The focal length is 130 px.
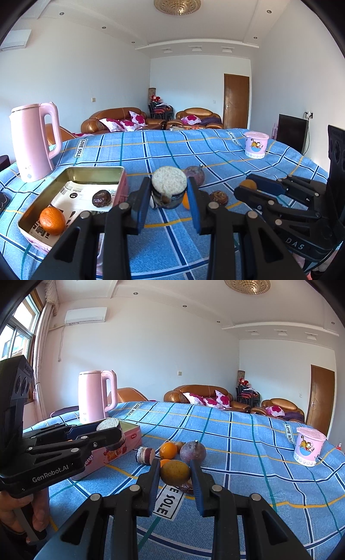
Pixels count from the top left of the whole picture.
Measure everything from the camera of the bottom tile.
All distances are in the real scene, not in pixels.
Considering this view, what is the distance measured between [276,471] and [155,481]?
258 millimetres

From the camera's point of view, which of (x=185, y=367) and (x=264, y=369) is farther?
(x=264, y=369)

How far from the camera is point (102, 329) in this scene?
1637 millimetres

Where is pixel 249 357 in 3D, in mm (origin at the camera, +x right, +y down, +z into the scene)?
(2537, -2383, 3454)

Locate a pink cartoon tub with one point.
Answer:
(309, 449)

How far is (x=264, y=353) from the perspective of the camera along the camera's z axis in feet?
9.756

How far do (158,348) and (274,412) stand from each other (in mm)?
3005

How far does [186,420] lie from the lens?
1.466 ft

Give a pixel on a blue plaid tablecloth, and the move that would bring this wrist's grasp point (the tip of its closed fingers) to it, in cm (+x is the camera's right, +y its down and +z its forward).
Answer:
(247,452), offset (18.0, 2.3, 15.6)

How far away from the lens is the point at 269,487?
0.542 ft

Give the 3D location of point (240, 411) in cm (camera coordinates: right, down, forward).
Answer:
(154.2, -38.6, 280.0)

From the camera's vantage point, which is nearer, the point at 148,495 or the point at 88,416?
the point at 148,495

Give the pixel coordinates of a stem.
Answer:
[196, 443]

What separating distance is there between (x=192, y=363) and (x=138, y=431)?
10.094ft

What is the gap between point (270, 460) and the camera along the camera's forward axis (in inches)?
9.62

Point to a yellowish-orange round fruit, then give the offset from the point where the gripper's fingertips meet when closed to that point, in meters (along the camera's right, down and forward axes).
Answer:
(175, 472), offset (0.000, 0.000, -0.022)

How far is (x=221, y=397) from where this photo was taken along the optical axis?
2.978 m

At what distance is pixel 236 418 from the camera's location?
0.419 metres

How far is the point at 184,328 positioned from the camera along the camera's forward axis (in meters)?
2.469

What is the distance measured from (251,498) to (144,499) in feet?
0.216

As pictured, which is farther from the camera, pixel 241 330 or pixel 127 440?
pixel 241 330
